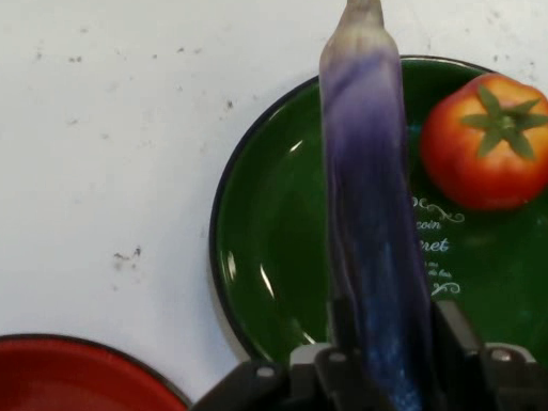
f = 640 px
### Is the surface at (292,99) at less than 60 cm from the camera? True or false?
true

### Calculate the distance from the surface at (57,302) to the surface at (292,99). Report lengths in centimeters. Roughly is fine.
Best guess: 19 cm.

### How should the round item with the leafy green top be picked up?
Gently, around its sides, without squeezing hard.

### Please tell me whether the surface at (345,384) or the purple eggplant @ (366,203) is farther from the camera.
The purple eggplant @ (366,203), I'd say.

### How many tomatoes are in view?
There is one tomato.

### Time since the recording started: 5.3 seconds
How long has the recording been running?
The recording has been running for 5.3 seconds.

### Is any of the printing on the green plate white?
Yes, it is.

